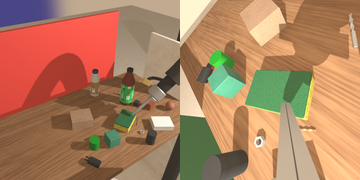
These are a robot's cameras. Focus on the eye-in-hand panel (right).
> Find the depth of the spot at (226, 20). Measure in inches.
around 16.2 in
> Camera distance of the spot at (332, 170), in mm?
around 129 mm
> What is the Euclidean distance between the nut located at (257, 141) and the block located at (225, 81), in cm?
around 12.7 cm
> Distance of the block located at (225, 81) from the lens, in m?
around 0.221 m
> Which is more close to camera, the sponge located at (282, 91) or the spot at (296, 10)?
the sponge located at (282, 91)
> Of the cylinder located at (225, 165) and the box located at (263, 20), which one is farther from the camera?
the box
